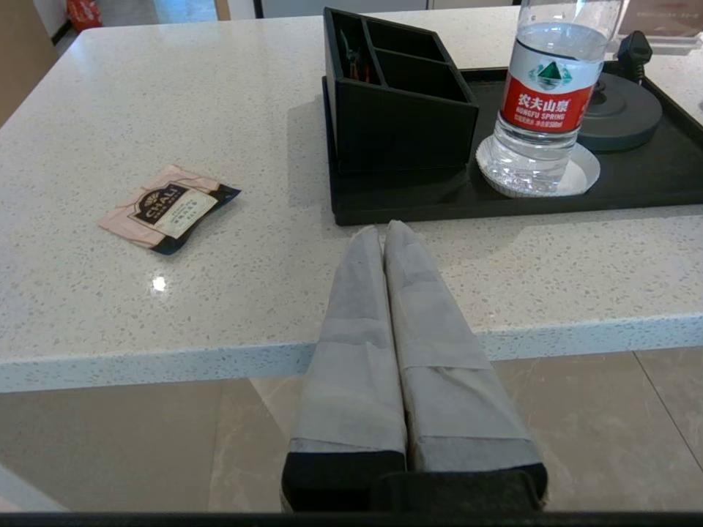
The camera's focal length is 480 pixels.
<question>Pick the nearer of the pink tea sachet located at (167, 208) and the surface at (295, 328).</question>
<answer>The surface at (295, 328)</answer>
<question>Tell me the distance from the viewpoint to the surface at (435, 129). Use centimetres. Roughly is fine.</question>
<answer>40 cm</answer>
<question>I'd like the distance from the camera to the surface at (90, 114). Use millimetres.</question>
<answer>524 mm</answer>
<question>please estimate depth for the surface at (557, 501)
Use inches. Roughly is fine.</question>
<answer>41 in</answer>
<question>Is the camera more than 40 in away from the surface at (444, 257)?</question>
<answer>Nope</answer>
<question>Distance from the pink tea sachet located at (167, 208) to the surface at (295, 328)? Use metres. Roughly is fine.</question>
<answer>0.17 m</answer>
